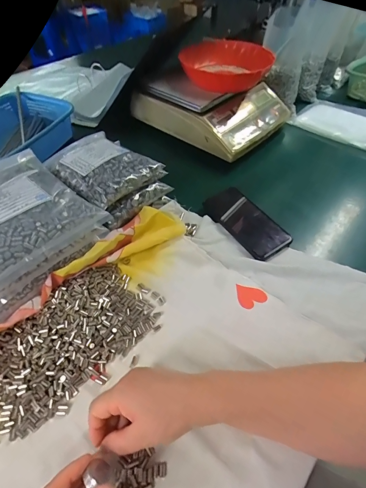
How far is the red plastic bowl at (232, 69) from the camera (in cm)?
65.7
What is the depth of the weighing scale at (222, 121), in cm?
71.4
